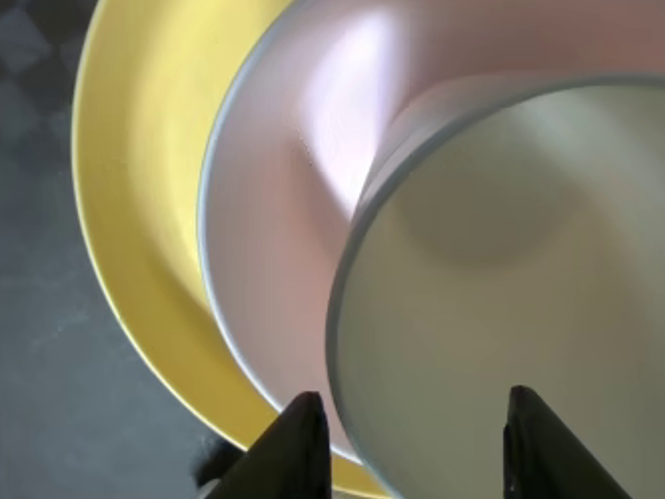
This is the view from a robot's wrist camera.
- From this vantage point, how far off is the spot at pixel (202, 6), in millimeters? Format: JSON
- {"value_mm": 146}
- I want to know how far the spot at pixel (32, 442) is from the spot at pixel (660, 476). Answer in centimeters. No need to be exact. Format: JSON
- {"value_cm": 17}
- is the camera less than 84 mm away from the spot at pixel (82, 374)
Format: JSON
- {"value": false}
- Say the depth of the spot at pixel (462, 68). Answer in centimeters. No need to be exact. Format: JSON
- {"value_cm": 13}
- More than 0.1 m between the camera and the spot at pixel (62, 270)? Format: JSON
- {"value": true}
